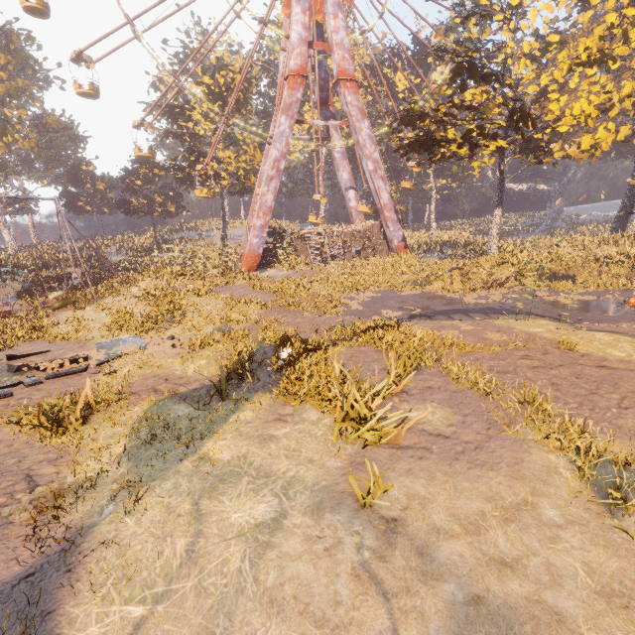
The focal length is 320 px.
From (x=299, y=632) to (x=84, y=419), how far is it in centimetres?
628

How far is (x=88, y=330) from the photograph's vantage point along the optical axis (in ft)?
45.1

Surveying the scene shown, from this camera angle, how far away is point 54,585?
3.59 meters

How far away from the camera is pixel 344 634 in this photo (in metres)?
3.21

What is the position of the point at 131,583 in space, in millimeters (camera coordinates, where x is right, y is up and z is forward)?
(-2145, -3071, 3660)

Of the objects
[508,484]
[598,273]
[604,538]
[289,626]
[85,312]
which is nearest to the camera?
[289,626]

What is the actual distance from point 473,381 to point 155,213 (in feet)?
152

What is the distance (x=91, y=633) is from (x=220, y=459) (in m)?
2.47

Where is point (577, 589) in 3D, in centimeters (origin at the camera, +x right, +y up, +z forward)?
(285, -298, 347)

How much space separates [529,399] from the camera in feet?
22.9

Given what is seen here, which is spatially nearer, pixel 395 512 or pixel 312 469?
pixel 395 512

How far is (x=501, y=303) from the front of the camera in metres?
16.7

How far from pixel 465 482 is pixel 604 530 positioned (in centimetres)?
164

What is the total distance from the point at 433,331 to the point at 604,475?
19.2ft

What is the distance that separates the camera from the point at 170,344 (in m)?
11.0

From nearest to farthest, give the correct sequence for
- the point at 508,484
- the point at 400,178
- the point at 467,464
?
the point at 508,484
the point at 467,464
the point at 400,178

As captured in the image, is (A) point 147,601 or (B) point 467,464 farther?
(B) point 467,464

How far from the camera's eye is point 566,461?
5238mm

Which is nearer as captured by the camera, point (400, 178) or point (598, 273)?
point (598, 273)

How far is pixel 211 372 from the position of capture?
29.1 feet

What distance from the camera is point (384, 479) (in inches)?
196

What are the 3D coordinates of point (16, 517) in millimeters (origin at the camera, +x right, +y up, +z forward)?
(-4275, -2839, 4508)

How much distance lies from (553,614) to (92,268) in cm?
3901
